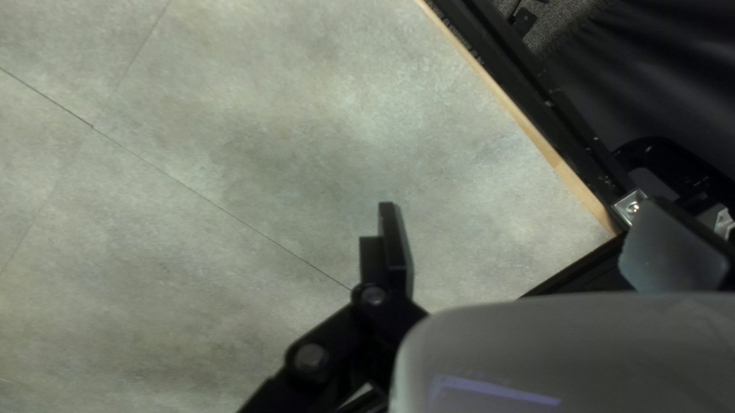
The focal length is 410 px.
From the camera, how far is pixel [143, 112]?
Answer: approximately 22.7 centimetres
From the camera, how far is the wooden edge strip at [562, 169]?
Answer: approximately 25.3 centimetres
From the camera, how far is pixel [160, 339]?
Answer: approximately 33.8 centimetres
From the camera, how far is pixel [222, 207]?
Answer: approximately 26.4 centimetres
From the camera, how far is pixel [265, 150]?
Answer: approximately 24.1 centimetres
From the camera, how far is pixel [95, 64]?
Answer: approximately 21.1 centimetres
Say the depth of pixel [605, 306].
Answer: approximately 8.0 centimetres
